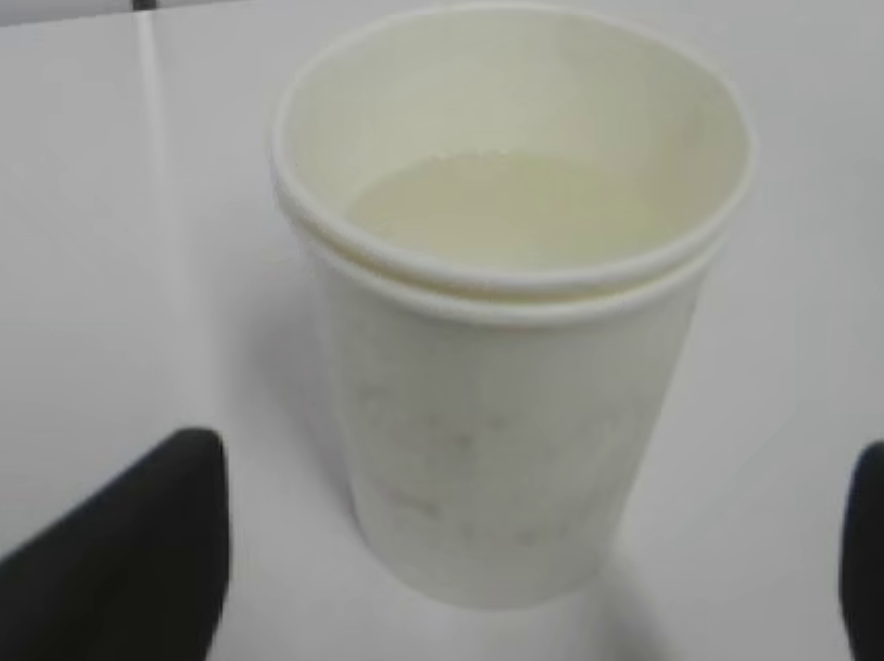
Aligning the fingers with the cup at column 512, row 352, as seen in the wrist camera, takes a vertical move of 12 millimetres up.
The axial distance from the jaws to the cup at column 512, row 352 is 11 millimetres.
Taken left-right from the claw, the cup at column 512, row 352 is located 4 millimetres to the left.
